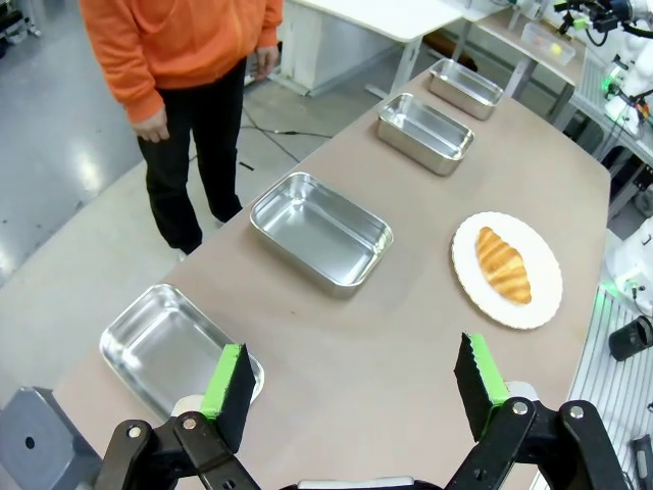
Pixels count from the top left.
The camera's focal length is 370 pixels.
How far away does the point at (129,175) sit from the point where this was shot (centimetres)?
around 169.5 cm

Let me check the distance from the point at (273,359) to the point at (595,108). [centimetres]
around 147.7 cm

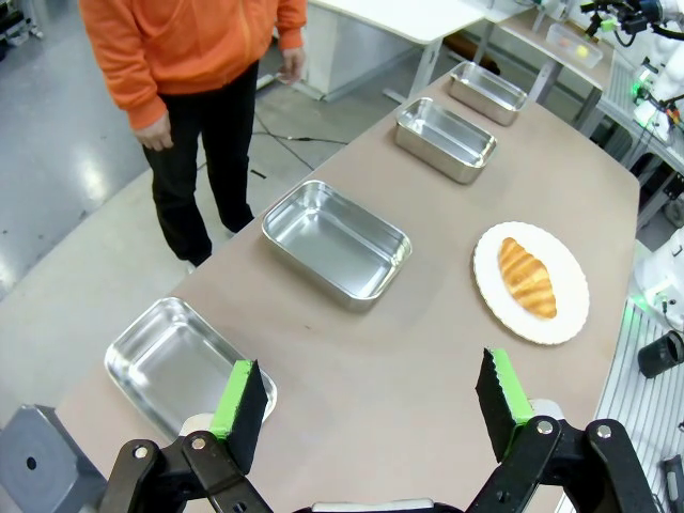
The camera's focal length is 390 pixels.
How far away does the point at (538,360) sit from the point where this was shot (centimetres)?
around 51.0 cm

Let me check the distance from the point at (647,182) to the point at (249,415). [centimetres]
around 224.3 cm

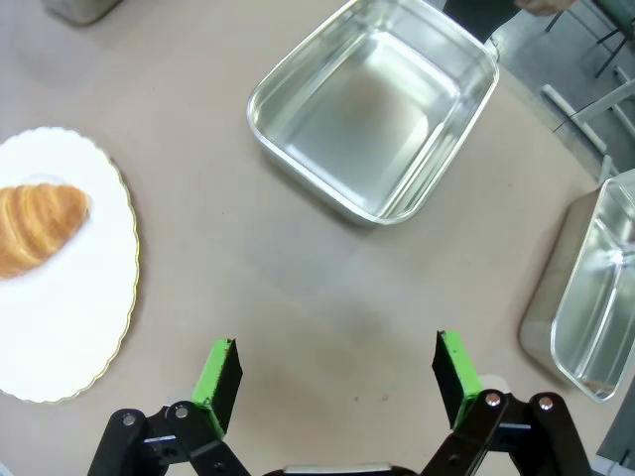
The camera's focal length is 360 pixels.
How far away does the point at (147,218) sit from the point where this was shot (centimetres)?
around 24.3 cm

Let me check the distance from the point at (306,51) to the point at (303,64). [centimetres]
around 1.2 cm

